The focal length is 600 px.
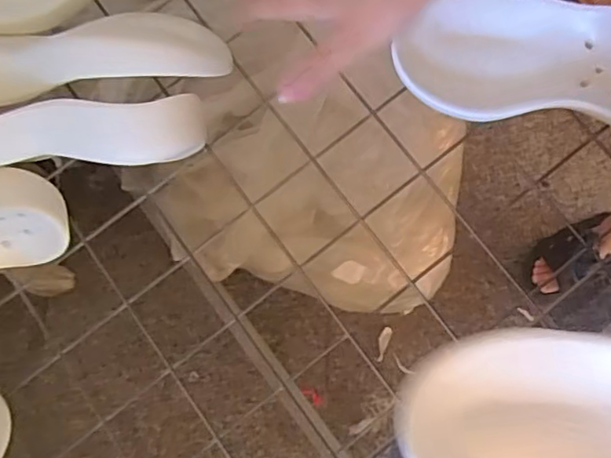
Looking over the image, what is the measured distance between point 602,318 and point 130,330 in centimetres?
104.3

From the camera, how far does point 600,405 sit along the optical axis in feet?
1.030

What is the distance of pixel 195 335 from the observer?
131.5cm

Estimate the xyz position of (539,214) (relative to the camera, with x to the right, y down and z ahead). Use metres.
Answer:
(0.497, -0.031, 1.212)

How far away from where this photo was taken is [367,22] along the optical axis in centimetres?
33.9

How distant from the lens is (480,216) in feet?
4.055

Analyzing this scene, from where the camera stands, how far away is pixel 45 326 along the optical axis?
1350 mm

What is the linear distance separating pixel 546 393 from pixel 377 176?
61.5 cm

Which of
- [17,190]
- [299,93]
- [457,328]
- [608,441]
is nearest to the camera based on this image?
[608,441]

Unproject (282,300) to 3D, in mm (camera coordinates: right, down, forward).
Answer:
(-42, 148, 1279)

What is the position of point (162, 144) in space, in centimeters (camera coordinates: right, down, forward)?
(-10.8, -6.6, 48.2)

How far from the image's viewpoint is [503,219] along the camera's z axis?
122.6cm

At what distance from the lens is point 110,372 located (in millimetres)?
1335

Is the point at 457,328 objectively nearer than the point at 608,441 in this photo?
No

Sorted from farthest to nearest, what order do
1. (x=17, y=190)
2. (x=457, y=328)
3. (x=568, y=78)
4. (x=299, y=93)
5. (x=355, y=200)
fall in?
(x=457, y=328) → (x=355, y=200) → (x=17, y=190) → (x=568, y=78) → (x=299, y=93)

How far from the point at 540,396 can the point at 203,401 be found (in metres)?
1.029

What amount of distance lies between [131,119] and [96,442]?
40.54 inches

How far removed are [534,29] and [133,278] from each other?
3.519 feet

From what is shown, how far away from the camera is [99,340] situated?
4.274ft

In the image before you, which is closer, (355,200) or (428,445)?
(428,445)

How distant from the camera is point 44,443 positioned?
1303 millimetres

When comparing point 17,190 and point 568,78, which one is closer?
point 568,78

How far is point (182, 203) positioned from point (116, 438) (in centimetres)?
61.4
